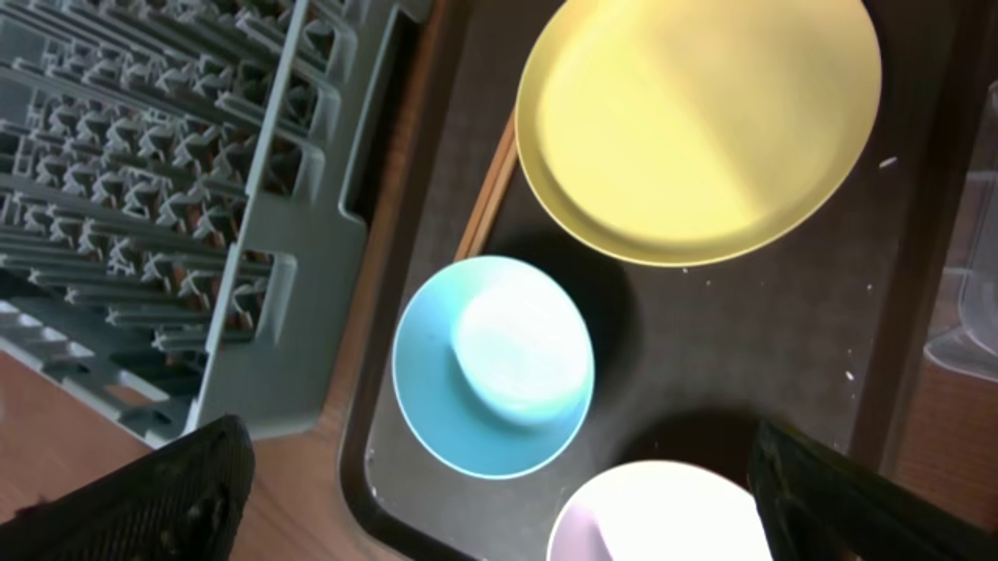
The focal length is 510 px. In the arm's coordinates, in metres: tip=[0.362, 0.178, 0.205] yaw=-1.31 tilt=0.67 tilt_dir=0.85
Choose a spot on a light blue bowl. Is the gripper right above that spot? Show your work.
Light blue bowl: at (496, 438)
Spot straight below the gripper: (644, 381)
Error right in the image ≈ -0.085 m
Error up in the image ≈ -0.037 m
Image right, in the arm's axes = (cos(yaw), sin(yaw)) = (cos(-1.31), sin(-1.31)) = (0.258, -0.966)
Image up, in the arm's axes = (-sin(yaw), cos(yaw)) = (0.966, 0.258)
Move = error right * image right + error up * image up = -0.085 * (0.258, -0.966) + (-0.037) * (0.966, 0.258) = (-0.058, 0.073) m
Goal = tip + move = (0.362, 0.178) + (-0.058, 0.073) = (0.304, 0.251) m
Distance to move = sqrt((-0.058)^2 + 0.073^2) = 0.093 m
Lined up (within 0.02 m)? 0.093 >= 0.02, so no
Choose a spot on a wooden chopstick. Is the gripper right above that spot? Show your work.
Wooden chopstick: at (504, 161)
Spot straight below the gripper: (644, 381)
Error right in the image ≈ -0.083 m
Error up in the image ≈ 0.136 m
Image right, in the arm's axes = (cos(yaw), sin(yaw)) = (cos(-1.31), sin(-1.31)) = (0.258, -0.966)
Image up, in the arm's axes = (-sin(yaw), cos(yaw)) = (0.966, 0.258)
Move = error right * image right + error up * image up = -0.083 * (0.258, -0.966) + 0.136 * (0.966, 0.258) = (0.110, 0.115) m
Goal = tip + move = (0.362, 0.178) + (0.110, 0.115) = (0.472, 0.293) m
Distance to move = sqrt(0.110^2 + 0.115^2) = 0.159 m
Lined up (within 0.02 m)? 0.159 >= 0.02, so no
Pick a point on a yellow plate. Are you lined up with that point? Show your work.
Yellow plate: at (697, 100)
Spot straight below the gripper: (644, 381)
Error right in the image ≈ 0.034 m
Error up in the image ≈ 0.158 m
Image right, in the arm's axes = (cos(yaw), sin(yaw)) = (cos(-1.31), sin(-1.31)) = (0.258, -0.966)
Image up, in the arm's axes = (-sin(yaw), cos(yaw)) = (0.966, 0.258)
Move = error right * image right + error up * image up = 0.034 * (0.258, -0.966) + 0.158 * (0.966, 0.258) = (0.161, 0.008) m
Goal = tip + move = (0.362, 0.178) + (0.161, 0.008) = (0.523, 0.186) m
Distance to move = sqrt(0.161^2 + 0.008^2) = 0.161 m
Lined up (within 0.02 m)? 0.161 >= 0.02, so no
